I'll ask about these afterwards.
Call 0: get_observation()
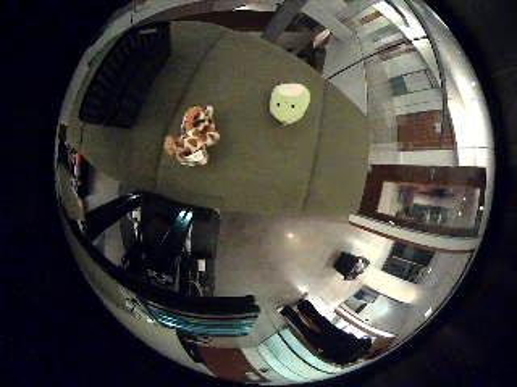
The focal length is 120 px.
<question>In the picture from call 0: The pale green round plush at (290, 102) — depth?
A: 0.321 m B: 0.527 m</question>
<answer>A: 0.321 m</answer>
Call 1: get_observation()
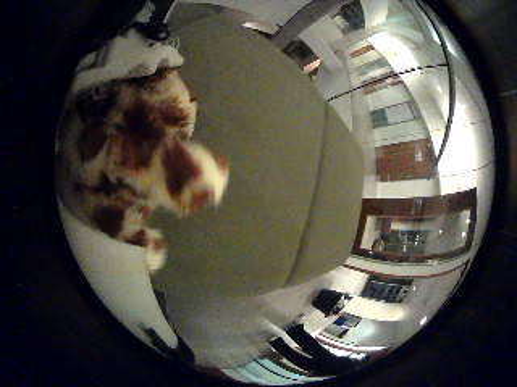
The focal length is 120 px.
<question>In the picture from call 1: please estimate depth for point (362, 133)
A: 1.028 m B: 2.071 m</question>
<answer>B: 2.071 m</answer>
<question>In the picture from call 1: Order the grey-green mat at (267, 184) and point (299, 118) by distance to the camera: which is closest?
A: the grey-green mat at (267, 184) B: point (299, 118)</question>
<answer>A: the grey-green mat at (267, 184)</answer>
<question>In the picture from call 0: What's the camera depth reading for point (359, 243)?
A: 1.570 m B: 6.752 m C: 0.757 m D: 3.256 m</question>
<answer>A: 1.570 m</answer>
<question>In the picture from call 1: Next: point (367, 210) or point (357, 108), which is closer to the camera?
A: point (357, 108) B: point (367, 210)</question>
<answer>B: point (367, 210)</answer>
